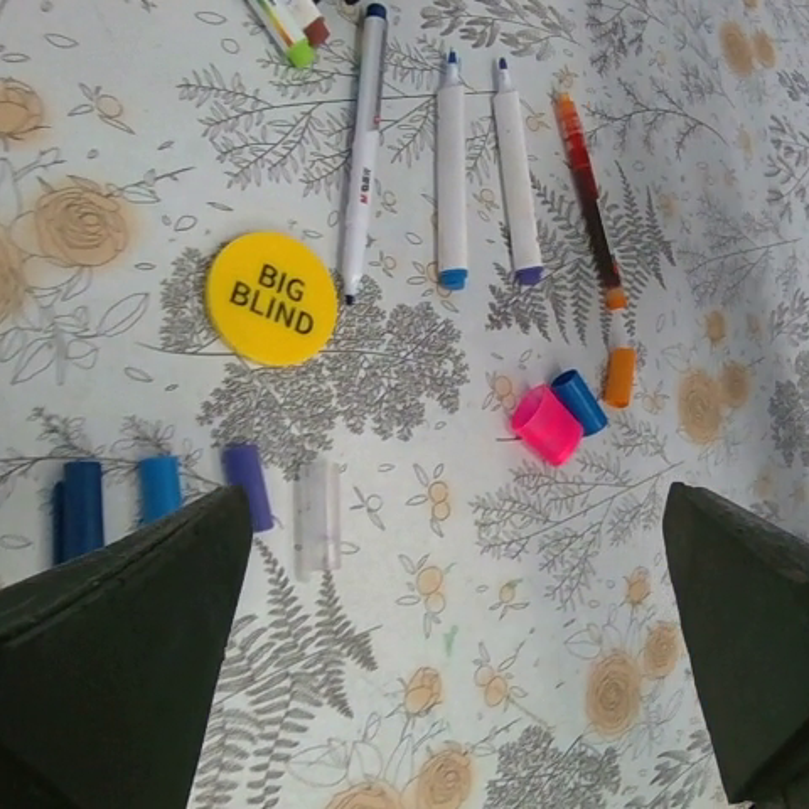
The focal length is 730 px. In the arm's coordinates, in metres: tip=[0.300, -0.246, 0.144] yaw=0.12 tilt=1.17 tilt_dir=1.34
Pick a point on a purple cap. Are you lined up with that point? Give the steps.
Purple cap: pixel (240, 455)
Spot straight below the gripper: (224, 516)
Error right in the image ≈ 0.003 m
Error up in the image ≈ 0.021 m
Image right, in the arm's axes = (cos(yaw), sin(yaw)) = (cos(0.12), sin(0.12)) = (0.993, 0.120)
Image up, in the arm's axes = (-sin(yaw), cos(yaw)) = (-0.120, 0.993)
Move = error right · image right + error up · image up = 0.003 · (0.993, 0.120) + 0.021 · (-0.120, 0.993) = (0.000, 0.021) m
Target = tip + move = (0.300, -0.246) + (0.000, 0.021) = (0.300, -0.225) m
Distance to move = √(0.000² + 0.021²) = 0.021 m
Lined up (within 0.02 m)? 0.021 ≥ 0.02, so no
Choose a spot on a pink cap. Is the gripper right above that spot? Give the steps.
Pink cap: pixel (541, 422)
Spot straight below the gripper: (224, 516)
Error right in the image ≈ 0.137 m
Error up in the image ≈ 0.045 m
Image right, in the arm's axes = (cos(yaw), sin(yaw)) = (cos(0.12), sin(0.12)) = (0.993, 0.120)
Image up, in the arm's axes = (-sin(yaw), cos(yaw)) = (-0.120, 0.993)
Move = error right · image right + error up · image up = 0.137 · (0.993, 0.120) + 0.045 · (-0.120, 0.993) = (0.131, 0.061) m
Target = tip + move = (0.300, -0.246) + (0.131, 0.061) = (0.431, -0.185) m
Distance to move = √(0.131² + 0.061²) = 0.145 m
Lined up (within 0.02 m)? 0.145 ≥ 0.02, so no
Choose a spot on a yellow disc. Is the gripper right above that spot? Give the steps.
Yellow disc: pixel (268, 278)
Spot straight below the gripper: (224, 516)
Error right in the image ≈ 0.008 m
Error up in the image ≈ 0.086 m
Image right, in the arm's axes = (cos(yaw), sin(yaw)) = (cos(0.12), sin(0.12)) = (0.993, 0.120)
Image up, in the arm's axes = (-sin(yaw), cos(yaw)) = (-0.120, 0.993)
Move = error right · image right + error up · image up = 0.008 · (0.993, 0.120) + 0.086 · (-0.120, 0.993) = (-0.002, 0.086) m
Target = tip + move = (0.300, -0.246) + (-0.002, 0.086) = (0.298, -0.160) m
Distance to move = √((-0.002)² + 0.086²) = 0.086 m
Lined up (within 0.02 m)? 0.086 ≥ 0.02, so no
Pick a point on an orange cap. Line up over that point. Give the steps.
Orange cap: pixel (621, 358)
Spot straight below the gripper: (224, 516)
Error right in the image ≈ 0.201 m
Error up in the image ≈ 0.086 m
Image right, in the arm's axes = (cos(yaw), sin(yaw)) = (cos(0.12), sin(0.12)) = (0.993, 0.120)
Image up, in the arm's axes = (-sin(yaw), cos(yaw)) = (-0.120, 0.993)
Move = error right · image right + error up · image up = 0.201 · (0.993, 0.120) + 0.086 · (-0.120, 0.993) = (0.189, 0.110) m
Target = tip + move = (0.300, -0.246) + (0.189, 0.110) = (0.489, -0.136) m
Distance to move = √(0.189² + 0.110²) = 0.219 m
Already lined up (within 0.02 m)? 0.219 ≥ 0.02, so no
